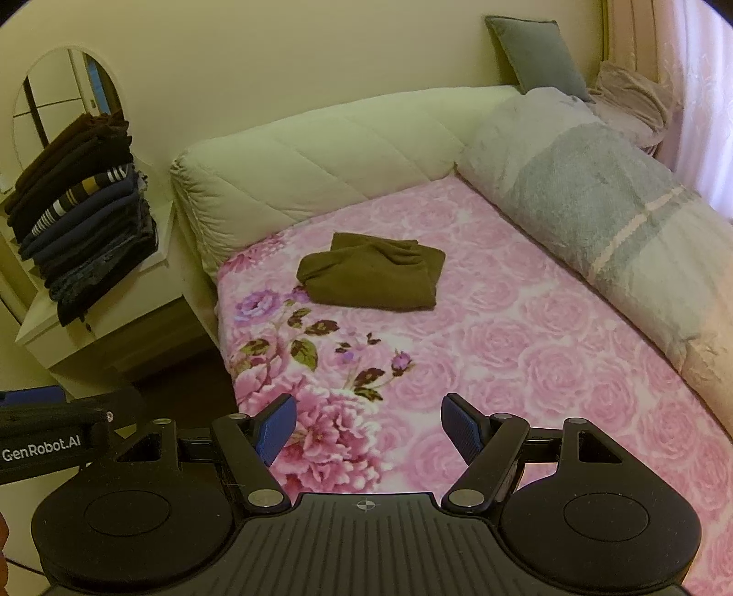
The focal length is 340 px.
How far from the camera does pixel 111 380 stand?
108.8 cm

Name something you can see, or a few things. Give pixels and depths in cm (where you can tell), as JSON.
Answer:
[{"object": "oval mirror", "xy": [68, 101]}, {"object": "long grey-and-white rolled duvet", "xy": [609, 220], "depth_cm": 60.6}, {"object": "pink rose-print blanket", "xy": [527, 348], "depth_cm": 55.2}, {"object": "quilted cream headboard cushion", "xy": [320, 156], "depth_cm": 88.3}, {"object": "grey square cushion", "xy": [533, 50], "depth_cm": 95.9}]

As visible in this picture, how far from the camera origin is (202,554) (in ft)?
0.13

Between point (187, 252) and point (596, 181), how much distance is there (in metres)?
1.21

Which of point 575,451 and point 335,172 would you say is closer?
point 575,451

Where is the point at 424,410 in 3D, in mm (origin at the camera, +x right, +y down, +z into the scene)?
(86, 144, 496)

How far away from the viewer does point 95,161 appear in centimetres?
50.4

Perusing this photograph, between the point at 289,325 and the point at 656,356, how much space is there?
2.452 ft

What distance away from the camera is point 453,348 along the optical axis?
1.879 feet

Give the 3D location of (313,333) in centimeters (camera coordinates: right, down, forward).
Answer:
(-10.4, 3.5, 65.0)

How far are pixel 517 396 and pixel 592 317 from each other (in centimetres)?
26.1

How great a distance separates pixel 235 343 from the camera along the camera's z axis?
2.153 feet

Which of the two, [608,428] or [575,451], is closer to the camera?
[575,451]

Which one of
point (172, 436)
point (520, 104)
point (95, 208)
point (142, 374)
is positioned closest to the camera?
point (172, 436)

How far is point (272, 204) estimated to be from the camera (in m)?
0.90

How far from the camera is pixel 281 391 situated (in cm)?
56.4

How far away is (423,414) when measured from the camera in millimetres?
491

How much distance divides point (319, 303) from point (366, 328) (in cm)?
12.7
